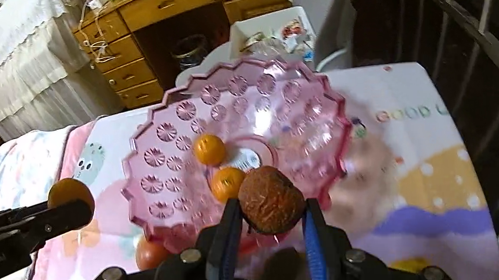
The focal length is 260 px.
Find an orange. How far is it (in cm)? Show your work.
Pixel: (209, 148)
Endpoints: (193, 149), (225, 149)
Apparent size = 225 - 193 = 32 px
True size ≈ 4.2 cm
Distance from the camera = focal length * true size / apparent size = 260 * 4.2 / 32 = 34.1 cm
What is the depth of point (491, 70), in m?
0.313
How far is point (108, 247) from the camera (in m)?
0.302
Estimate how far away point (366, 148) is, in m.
0.312
